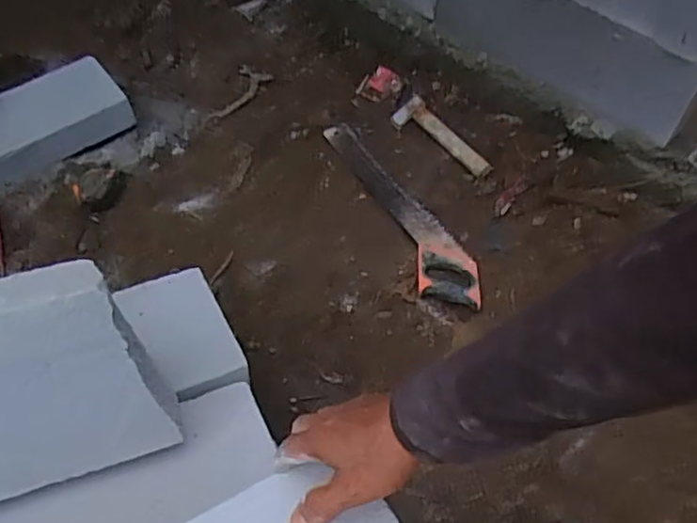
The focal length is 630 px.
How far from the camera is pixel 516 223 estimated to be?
1.268 meters

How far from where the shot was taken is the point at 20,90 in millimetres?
1389

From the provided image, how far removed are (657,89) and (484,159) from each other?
13.54 inches

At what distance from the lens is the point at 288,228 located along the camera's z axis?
1.263 m

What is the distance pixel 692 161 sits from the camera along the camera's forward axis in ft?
4.043

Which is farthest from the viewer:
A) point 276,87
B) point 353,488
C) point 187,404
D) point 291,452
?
point 276,87

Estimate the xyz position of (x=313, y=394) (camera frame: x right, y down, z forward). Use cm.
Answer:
(-5.9, 22.5, 107.1)

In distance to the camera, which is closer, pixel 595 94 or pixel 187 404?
pixel 187 404

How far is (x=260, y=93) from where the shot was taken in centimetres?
148.5

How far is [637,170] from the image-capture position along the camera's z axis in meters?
1.279

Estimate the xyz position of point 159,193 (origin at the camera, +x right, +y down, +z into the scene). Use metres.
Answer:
(-0.394, -0.142, 1.323)

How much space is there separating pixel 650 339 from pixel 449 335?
0.822 meters

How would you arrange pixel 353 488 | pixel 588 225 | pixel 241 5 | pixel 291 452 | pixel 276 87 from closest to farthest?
pixel 353 488, pixel 291 452, pixel 588 225, pixel 276 87, pixel 241 5

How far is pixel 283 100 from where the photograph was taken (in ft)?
4.874

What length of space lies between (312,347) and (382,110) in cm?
64.6

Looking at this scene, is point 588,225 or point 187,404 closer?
point 187,404

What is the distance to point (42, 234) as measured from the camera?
124.5 cm

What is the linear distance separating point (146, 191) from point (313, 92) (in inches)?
18.78

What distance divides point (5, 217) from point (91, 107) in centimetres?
29.9

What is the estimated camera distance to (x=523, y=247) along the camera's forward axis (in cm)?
122.7

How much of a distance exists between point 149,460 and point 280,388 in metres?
0.423

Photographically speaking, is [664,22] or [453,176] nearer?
[664,22]

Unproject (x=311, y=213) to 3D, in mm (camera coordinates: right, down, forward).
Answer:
(-75, -99, 1294)
